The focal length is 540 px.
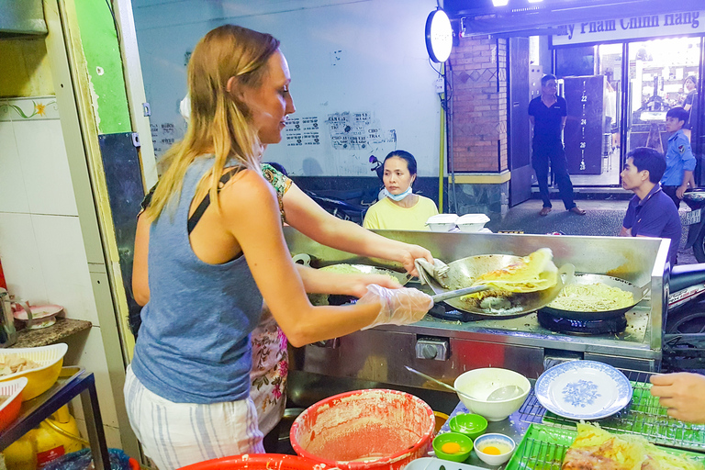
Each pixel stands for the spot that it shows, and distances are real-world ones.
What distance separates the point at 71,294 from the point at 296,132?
6061 mm

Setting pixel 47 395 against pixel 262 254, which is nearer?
pixel 262 254

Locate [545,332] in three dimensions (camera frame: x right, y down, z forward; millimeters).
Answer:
(819, 414, 2303)

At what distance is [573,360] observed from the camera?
204 cm

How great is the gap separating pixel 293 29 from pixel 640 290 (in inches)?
276

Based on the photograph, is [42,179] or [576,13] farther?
[576,13]

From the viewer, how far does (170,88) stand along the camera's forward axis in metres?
9.27

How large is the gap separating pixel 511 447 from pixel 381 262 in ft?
5.38

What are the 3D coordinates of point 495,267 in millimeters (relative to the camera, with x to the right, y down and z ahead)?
(723, 165, 2750)

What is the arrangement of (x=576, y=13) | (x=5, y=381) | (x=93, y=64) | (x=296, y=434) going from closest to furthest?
1. (x=296, y=434)
2. (x=5, y=381)
3. (x=93, y=64)
4. (x=576, y=13)

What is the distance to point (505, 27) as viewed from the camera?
7.05 m

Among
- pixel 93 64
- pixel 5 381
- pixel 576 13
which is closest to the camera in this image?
pixel 5 381

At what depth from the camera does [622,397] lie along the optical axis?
1.74m

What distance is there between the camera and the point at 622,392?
69.3 inches

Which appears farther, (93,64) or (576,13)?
(576,13)

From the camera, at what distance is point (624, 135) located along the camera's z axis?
956cm

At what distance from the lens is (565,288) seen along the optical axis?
2564 mm

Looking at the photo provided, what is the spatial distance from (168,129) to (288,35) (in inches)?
114

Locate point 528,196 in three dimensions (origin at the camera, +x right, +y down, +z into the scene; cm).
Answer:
(317, -69, 980)

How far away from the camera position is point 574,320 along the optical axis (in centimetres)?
225

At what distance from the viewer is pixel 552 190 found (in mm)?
10000

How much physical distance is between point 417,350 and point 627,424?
3.17 ft

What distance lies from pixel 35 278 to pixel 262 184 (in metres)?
2.23
